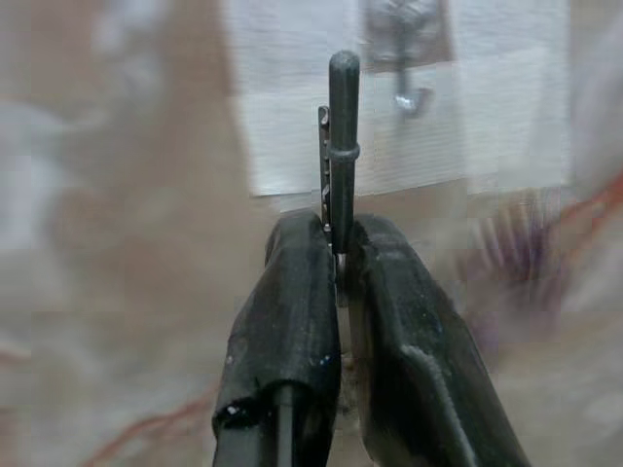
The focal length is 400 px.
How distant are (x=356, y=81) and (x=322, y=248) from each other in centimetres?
3.8

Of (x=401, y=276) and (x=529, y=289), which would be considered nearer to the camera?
(x=401, y=276)

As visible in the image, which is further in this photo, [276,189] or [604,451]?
[604,451]

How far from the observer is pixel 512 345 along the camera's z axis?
0.139m

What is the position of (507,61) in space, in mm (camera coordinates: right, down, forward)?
(52, -45, 105)

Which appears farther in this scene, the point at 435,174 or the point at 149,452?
the point at 149,452

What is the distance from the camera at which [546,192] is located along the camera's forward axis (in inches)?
4.72

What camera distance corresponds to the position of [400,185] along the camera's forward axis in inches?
4.14

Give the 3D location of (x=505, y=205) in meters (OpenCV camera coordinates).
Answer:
(0.058, -0.008, 0.119)

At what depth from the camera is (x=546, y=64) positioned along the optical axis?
0.106 metres

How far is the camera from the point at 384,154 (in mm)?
101

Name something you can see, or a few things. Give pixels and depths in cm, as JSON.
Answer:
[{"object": "taped hook", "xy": [403, 74], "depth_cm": 9.8}, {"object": "key", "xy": [342, 147], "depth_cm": 8.9}]

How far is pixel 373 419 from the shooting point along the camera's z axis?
65 mm

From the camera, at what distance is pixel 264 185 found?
0.321 feet

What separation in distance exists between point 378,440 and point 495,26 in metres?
0.102

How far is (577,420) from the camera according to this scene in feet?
0.527

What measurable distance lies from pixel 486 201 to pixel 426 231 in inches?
0.83

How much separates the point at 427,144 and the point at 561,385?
0.115 metres
